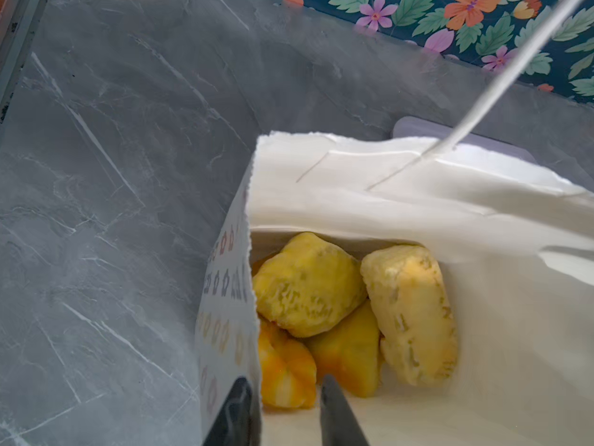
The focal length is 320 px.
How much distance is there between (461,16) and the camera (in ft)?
1.614

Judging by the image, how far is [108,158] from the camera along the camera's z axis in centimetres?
34.1

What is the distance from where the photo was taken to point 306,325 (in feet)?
0.838

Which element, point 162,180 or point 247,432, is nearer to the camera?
point 247,432

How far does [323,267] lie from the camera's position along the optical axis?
26.4 centimetres

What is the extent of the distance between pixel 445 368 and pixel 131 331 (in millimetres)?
290

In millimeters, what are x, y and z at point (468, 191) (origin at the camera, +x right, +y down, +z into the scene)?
(78, -14, 148)

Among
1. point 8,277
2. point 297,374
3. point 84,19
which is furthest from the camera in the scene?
point 84,19

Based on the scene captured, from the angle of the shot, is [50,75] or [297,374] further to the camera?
[50,75]

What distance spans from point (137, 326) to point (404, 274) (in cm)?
25.9

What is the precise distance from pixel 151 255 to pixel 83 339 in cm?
9.4

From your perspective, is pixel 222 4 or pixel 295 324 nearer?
pixel 295 324

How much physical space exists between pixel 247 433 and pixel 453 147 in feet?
0.373

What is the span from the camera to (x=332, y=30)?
0.475m

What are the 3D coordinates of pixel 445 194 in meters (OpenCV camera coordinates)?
(0.072, -0.013, 0.156)

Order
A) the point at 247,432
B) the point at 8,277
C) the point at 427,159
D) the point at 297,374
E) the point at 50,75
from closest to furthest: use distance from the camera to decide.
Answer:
the point at 247,432, the point at 427,159, the point at 297,374, the point at 8,277, the point at 50,75

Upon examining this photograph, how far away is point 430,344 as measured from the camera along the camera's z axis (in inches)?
10.43

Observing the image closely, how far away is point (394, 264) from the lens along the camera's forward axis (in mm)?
260

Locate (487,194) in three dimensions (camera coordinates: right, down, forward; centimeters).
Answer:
(8.8, -1.2, 14.9)

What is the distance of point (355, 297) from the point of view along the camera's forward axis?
29.5 cm

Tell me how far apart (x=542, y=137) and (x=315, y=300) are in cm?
55.3

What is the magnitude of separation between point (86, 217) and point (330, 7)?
442 millimetres

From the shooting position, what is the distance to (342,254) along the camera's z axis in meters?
0.278
